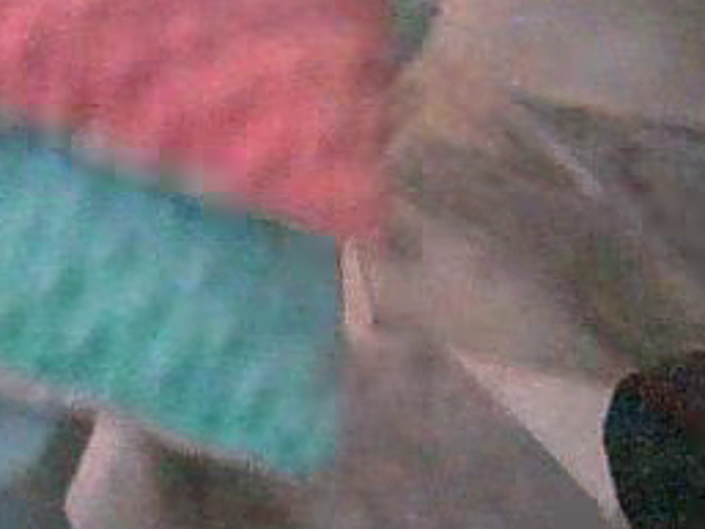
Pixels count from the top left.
closer: the spot at pixel <646, 165> or the spot at pixel <456, 382> - The spot at pixel <456, 382>.
depth reading for the spot at pixel <670, 459> - 9.7 centimetres.
the spot at pixel <437, 470> depth - 71.1 centimetres.
larger camera distance the spot at pixel <393, 464> or the spot at pixel <190, 165> - The spot at pixel <393, 464>.
